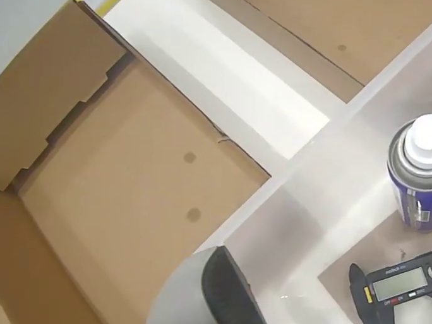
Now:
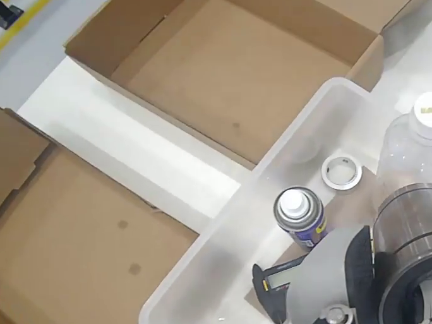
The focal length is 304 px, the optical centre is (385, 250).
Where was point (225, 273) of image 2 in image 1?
[299, 239]
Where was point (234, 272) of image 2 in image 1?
[310, 240]
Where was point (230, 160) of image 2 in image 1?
[327, 92]
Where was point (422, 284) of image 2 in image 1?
moved
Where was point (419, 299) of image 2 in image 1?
moved
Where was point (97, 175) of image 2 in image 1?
[172, 96]
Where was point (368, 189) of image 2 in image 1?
out of view
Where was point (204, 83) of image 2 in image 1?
out of view
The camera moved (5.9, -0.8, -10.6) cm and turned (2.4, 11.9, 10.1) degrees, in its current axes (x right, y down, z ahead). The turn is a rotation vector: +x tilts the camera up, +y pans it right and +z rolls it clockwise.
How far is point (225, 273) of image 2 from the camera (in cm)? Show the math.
In image 1: (299, 239)
Lens distortion: small
Without the rotation = (299, 239) rotated by (-2.4, -11.9, -10.1) degrees = (226, 274)
Shift in x = 226 − 225 = 1 px, too small to triangulate
Estimated depth ≈ 33.3 cm
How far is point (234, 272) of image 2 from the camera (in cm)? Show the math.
In image 1: (310, 240)
Lens distortion: small
Without the rotation = (310, 240) rotated by (-2.4, -11.9, -10.1) degrees = (239, 273)
Shift in x = 239 − 234 = 5 px, too small to triangulate
Estimated depth ≈ 34.4 cm
